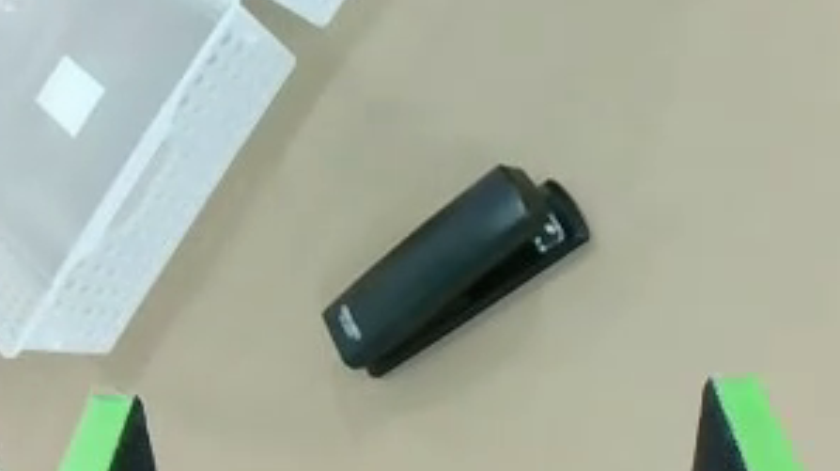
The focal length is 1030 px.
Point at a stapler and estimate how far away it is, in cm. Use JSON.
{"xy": [458, 269], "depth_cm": 42.1}
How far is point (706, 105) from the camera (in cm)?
43.8
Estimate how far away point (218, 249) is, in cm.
52.6
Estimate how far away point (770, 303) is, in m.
0.398
